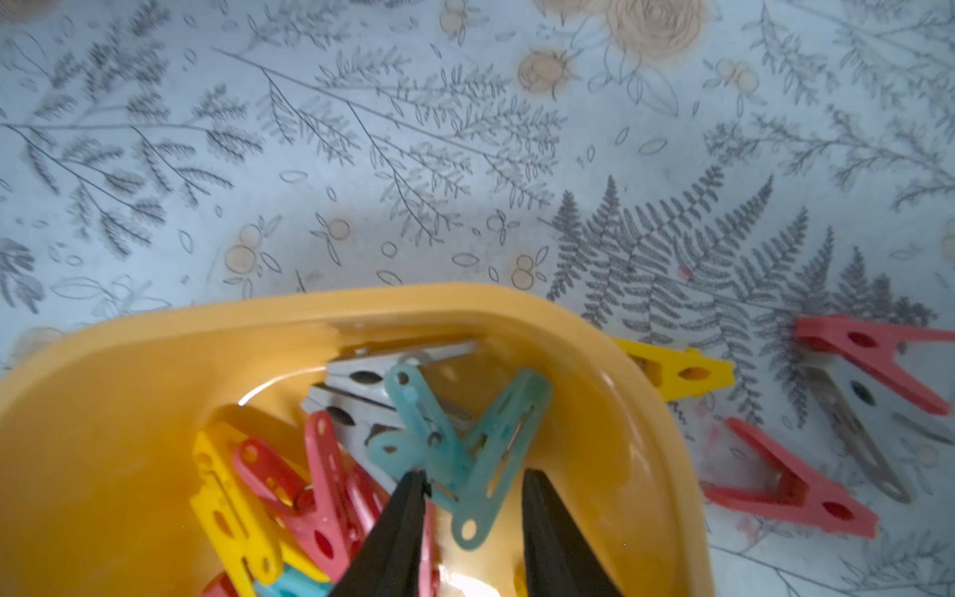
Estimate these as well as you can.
In a horizontally flipped, selfie-style version of this photo, is the grey clothespin near (867, 409) on the left or right?
left
From the camera's view, which way should the grey clothespin near (867, 409) not be slid if it is meant to get closer to the yellow clothespin near (681, 374) sideways: left or right?
right
Which side edge of the image, right or left, would the yellow clothespin near (681, 374) reach if pushed sideways along the longest route out?
left
Compared with the right side of the image, does the left side show less or more of the red clothespin near (811, 500)?
less
